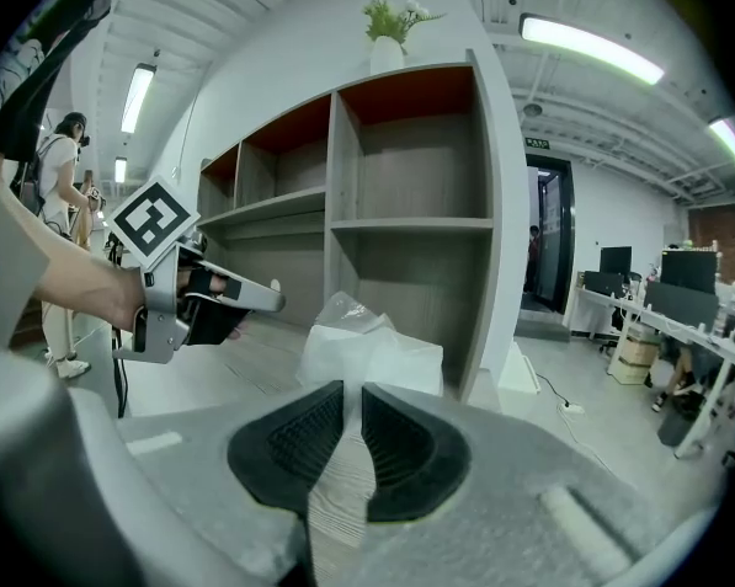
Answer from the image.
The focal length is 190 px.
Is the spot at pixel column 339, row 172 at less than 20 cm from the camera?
No

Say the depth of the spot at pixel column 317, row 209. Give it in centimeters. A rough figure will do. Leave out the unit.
42

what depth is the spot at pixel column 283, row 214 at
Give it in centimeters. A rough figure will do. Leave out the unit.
46

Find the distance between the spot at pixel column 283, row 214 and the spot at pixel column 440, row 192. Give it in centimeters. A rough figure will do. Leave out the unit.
40

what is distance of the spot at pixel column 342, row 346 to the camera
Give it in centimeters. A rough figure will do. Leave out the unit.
12

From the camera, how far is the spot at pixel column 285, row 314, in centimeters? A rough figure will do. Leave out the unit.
57

